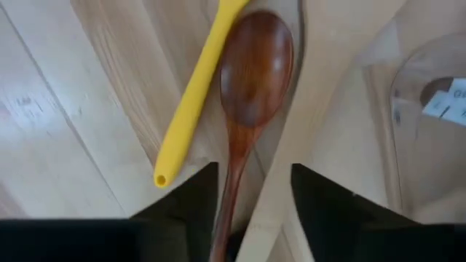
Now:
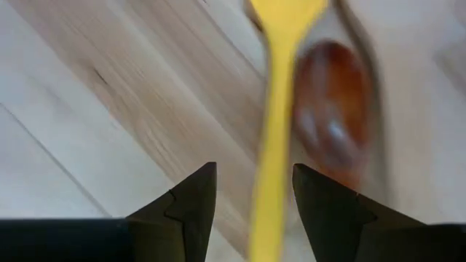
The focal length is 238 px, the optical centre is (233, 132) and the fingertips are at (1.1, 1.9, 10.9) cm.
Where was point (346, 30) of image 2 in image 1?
[298, 13]
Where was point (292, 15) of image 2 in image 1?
out of view
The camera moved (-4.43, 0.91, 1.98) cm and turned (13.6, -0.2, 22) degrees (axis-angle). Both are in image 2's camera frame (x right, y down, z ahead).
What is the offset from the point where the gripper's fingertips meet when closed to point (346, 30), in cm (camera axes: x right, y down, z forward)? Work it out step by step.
Same point in image 1: (298, 13)
Lens distortion: small
Corrected for the turn = (298, 13) rotated by (-13.6, 0.2, -22) degrees = (258, 62)
Shift in x = 258 - 346 = -88 px
Pixels from centre = 258 - 233 = 25 px
Depth = (focal length × move right - pixels from centre × move ahead) / shift = (238 × (-4.43) - 25 × 1.98) / (-88) = (-1054.34 - 49.5) / (-88) = -1103.84 / (-88) = 12.5 cm
Right of the camera = (x - centre x) × depth / focal length = (346 - 233) × 12.5 / 238 = 5.9 cm
Down from the camera = (y - centre y) × depth / focal length = (30 - 132) × 12.5 / 238 = -5.4 cm
From the fingertips = (right, down, depth) - fingertips = (5.9, -5.4, 12.5) - (1.1, 1.9, 10.9) = (4.8, -7.3, 1.6) cm
Between the fingers? no
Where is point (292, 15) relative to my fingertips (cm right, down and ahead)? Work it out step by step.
Same point in image 1: out of view, so can't triangulate
Estimated depth ≈ 11.7 cm
Right of the camera = (x - centre x) × depth / focal length = (292 - 233) × 11.7 / 238 = 2.9 cm
Down from the camera = (y - centre y) × depth / focal length = (15 - 132) × 11.7 / 238 = -5.8 cm
From the fingertips = (right, down, depth) - fingertips = (2.9, -5.8, 11.7) - (1.1, 1.9, 10.9) = (1.8, -7.7, 0.8) cm
Between the fingers? no
